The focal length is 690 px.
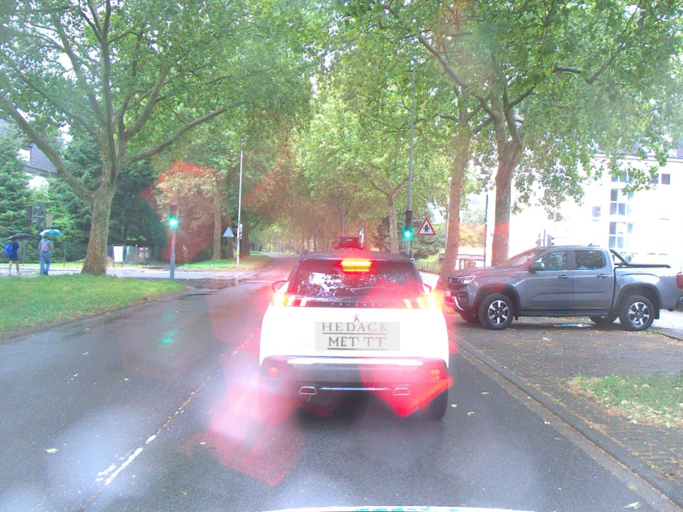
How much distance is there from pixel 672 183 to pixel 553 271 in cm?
4570

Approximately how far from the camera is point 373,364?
591 centimetres

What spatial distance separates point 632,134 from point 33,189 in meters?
52.0

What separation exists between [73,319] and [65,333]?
2.00 metres

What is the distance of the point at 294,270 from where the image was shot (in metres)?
6.02

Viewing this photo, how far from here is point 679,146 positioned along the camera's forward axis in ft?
65.9

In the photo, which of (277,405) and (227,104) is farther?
(227,104)

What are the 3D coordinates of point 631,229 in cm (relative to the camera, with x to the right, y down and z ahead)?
(2352, -205, 5492)

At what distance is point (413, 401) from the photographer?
5901 mm

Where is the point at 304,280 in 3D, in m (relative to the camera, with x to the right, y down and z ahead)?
(-0.32, 0.20, 6.01)

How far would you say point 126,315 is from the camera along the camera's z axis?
1646 centimetres

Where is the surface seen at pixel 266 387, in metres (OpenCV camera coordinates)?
(-0.64, 1.07, 5.93)

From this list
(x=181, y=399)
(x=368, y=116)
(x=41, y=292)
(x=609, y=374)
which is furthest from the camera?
(x=368, y=116)

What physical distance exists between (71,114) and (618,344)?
24459 millimetres

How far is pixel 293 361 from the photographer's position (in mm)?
5964

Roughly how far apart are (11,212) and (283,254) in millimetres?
47504

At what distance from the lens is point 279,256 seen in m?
5.99

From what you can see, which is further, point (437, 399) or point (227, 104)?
point (227, 104)

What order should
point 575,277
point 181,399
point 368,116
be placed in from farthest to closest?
point 368,116
point 575,277
point 181,399

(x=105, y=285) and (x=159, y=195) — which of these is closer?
(x=105, y=285)

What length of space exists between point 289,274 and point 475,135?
24.6 m

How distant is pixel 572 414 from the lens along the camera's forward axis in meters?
6.58

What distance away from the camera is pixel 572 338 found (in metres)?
13.2
